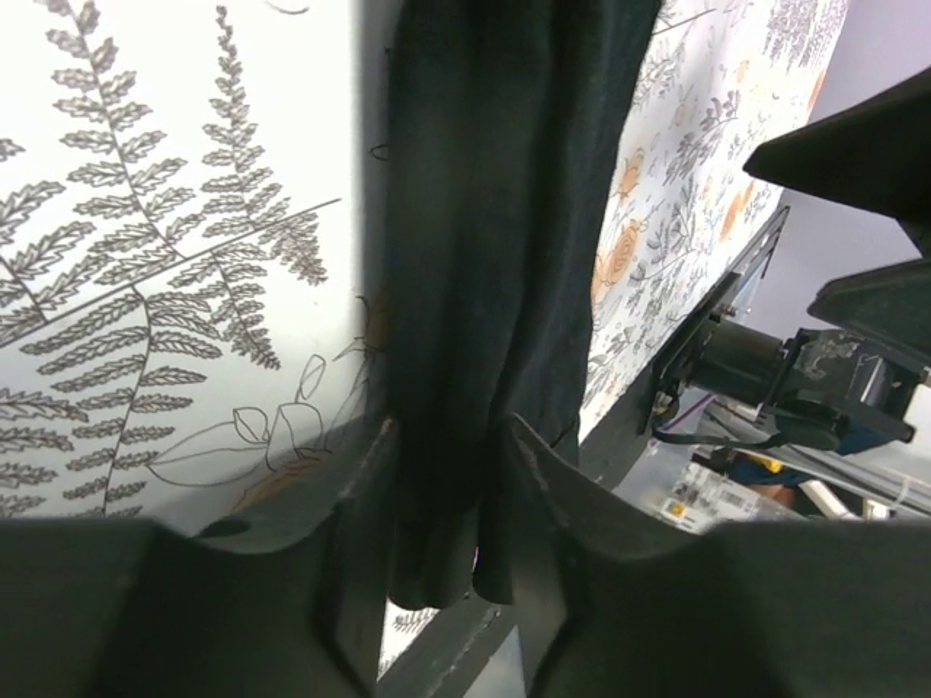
In this image, the depth of the black fabric seen at (512, 90) is roughly 115 mm.
Centering the tool tip on the black fabric seen at (512, 90) calls for a sideways translation of 13 mm to the right.
